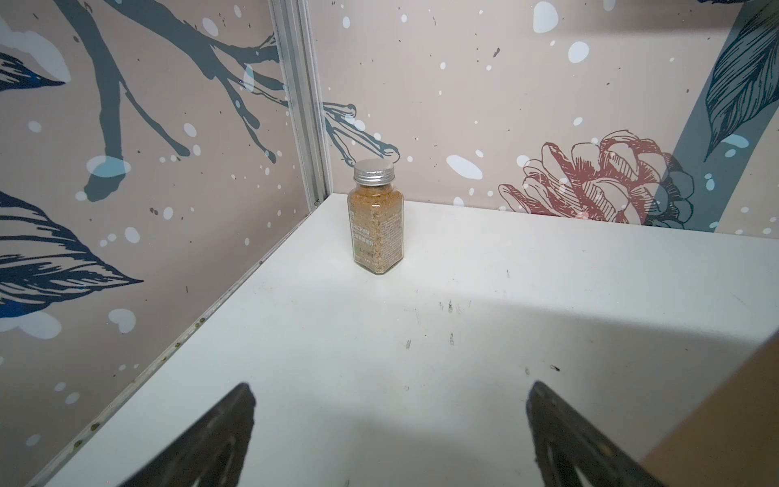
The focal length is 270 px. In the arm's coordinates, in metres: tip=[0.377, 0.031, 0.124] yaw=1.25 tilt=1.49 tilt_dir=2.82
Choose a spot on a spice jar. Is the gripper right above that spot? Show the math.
Spice jar: at (375, 223)
Where the gripper would land: below the picture
Gap right in the picture ≈ -0.010 m
Gap up in the picture ≈ 0.199 m
Picture right, in the arm's axes = (cos(yaw), sin(yaw)) = (cos(1.25), sin(1.25)) = (0.315, 0.949)
Picture up, in the arm's axes = (-sin(yaw), cos(yaw)) = (-0.949, 0.315)
Move = gap right · picture right + gap up · picture up = -0.010 · (0.315, 0.949) + 0.199 · (-0.949, 0.315) = (-0.192, 0.053) m
New position = tip + move = (0.377, 0.031) + (-0.192, 0.053) = (0.185, 0.084) m
Length of the move = √((-0.192)² + 0.053²) = 0.199 m
Lined up (within 0.02 m)? 0.199 ≥ 0.02, so no
